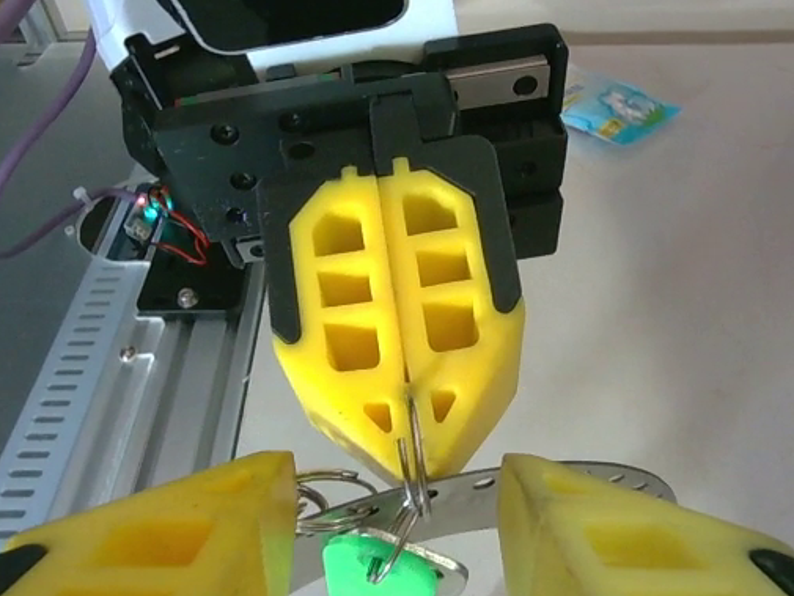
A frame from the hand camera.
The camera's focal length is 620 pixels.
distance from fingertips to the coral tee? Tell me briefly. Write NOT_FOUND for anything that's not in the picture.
NOT_FOUND
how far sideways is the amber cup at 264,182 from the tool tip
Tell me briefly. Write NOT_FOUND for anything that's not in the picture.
NOT_FOUND
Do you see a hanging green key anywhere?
yes
